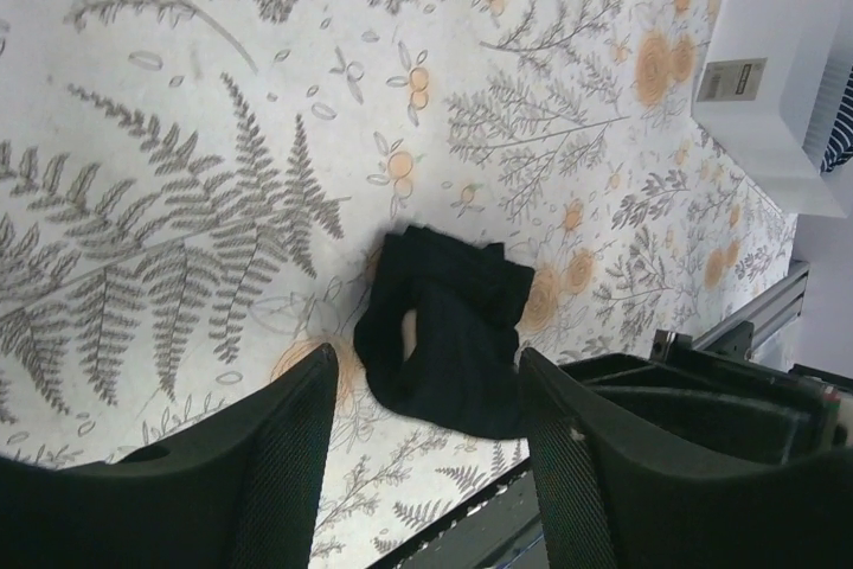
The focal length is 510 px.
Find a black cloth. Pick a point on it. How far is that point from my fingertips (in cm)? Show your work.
Where the fingertips would meet: at (430, 354), depth ~ 14.9 cm
Black cloth: at (447, 279), depth ~ 21.8 cm
Forward = object depth - fingertip depth = 21.8 - 14.9 = 6.9 cm
Right of the fingertips ~ 0.6 cm
Down from the fingertips ~ -2.3 cm
Straight-line distance = sqrt(forward**2 + right**2 + down**2) = sqrt(6.9**2 + 0.6**2 + (-2.3)**2) = 7.3 cm
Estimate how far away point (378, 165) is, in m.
0.211
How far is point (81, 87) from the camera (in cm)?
14.2
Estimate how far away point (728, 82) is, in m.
0.358
